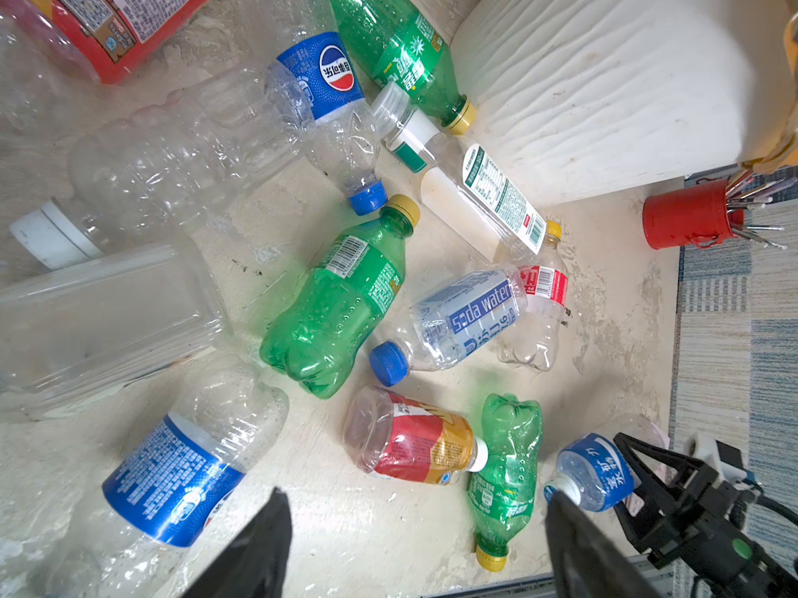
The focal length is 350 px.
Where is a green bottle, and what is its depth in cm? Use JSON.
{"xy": [316, 336], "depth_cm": 22.9}
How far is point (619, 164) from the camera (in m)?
0.30
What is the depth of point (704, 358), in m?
0.69
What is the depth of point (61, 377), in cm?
15.9
